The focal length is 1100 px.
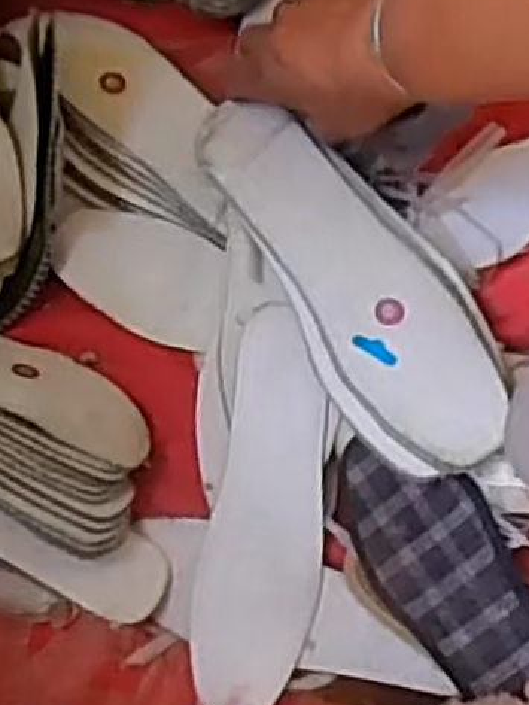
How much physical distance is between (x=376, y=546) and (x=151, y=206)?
0.795 feet

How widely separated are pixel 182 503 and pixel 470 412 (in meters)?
0.174

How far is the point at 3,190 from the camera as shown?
651 mm

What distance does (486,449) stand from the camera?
55.2 centimetres

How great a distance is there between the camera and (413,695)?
1.909ft

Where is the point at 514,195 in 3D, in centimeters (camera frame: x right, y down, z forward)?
(15.0, -9.3, 65.4)

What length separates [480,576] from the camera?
22.56 inches

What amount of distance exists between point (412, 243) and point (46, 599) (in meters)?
0.280

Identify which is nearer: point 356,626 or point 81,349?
point 356,626

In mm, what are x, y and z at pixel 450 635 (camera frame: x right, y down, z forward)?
(99, 150, 576)

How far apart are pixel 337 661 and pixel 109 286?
253 mm

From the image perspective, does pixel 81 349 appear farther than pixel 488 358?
Yes

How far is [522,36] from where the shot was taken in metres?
0.437

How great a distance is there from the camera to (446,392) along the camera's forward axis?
565 mm

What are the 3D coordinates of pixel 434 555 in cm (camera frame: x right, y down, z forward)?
(9.0, 10.8, 58.0)

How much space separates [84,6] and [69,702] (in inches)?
16.88

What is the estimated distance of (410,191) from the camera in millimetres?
662

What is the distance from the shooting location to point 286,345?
0.620 m

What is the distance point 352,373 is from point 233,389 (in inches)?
3.08

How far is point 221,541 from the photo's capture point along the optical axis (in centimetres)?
60.0
